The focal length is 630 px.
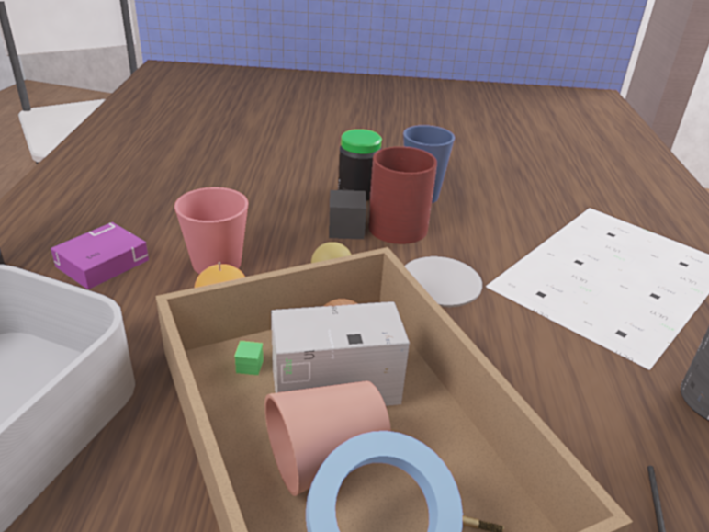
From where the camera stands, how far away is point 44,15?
2.093m

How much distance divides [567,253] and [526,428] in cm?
41.0

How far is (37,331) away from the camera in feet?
2.205

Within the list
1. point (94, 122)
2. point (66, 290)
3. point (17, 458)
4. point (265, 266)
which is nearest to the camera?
point (17, 458)

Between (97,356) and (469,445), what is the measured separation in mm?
344

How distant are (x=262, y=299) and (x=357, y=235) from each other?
23.6cm

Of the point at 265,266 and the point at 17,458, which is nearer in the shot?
the point at 17,458

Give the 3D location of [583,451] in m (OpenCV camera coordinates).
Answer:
(0.214, 0.173, 0.591)

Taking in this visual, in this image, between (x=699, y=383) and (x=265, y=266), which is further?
(x=265, y=266)

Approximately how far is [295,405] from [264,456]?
0.291ft

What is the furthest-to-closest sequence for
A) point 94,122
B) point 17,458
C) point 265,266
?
1. point 94,122
2. point 265,266
3. point 17,458

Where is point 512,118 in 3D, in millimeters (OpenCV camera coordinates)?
(323, -299, 1290)

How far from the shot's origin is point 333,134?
1177mm

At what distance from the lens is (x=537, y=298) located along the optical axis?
0.787 m

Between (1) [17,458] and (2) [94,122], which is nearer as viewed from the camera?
(1) [17,458]

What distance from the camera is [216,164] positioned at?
105.0 cm

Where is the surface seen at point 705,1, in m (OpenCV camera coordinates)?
(0.986, -0.743, 1.779)

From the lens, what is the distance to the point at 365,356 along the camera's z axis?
574 millimetres

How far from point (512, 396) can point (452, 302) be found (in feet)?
0.764

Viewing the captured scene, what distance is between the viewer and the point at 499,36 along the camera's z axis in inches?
56.09

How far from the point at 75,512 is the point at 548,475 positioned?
385 mm

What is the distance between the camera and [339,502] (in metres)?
0.530

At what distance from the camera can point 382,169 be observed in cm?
82.5
